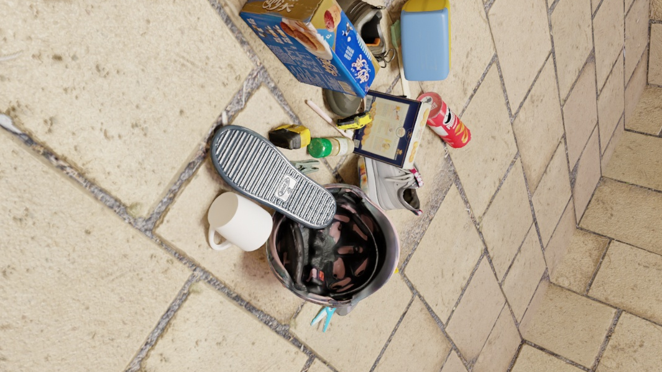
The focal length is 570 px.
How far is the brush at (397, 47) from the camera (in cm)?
130.3
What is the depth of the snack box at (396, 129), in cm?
120.7
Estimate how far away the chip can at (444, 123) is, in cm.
146.8
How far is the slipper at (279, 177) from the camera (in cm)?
100.4
